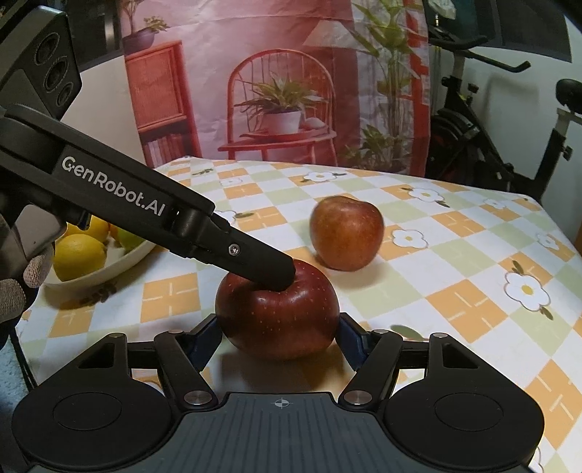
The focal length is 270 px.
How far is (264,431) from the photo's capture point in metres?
0.046

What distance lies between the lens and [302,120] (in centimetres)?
93.8

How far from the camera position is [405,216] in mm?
304

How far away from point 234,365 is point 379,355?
11.3cm

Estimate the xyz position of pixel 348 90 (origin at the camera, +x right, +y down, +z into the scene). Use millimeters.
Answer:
(275, -647, 905)

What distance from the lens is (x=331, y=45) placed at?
787 mm

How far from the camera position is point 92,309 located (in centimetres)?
21.6

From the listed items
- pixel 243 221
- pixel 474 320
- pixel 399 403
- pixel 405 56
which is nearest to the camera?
pixel 399 403

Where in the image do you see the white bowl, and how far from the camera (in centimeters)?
[120, 260], 23.5 centimeters

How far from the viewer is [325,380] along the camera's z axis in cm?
14.9

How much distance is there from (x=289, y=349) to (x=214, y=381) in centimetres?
6.9

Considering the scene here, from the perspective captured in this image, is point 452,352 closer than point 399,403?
No

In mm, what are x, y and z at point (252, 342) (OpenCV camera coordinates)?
(-12, 40, 118)

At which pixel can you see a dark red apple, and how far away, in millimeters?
(277, 317), 114 millimeters

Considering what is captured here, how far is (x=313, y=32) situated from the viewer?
747 millimetres

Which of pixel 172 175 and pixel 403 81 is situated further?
pixel 403 81

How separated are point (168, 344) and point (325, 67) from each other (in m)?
1.071

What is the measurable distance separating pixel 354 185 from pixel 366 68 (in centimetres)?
82.2

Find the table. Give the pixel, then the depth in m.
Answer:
(455, 291), 0.191 m

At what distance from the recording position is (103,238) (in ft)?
0.968
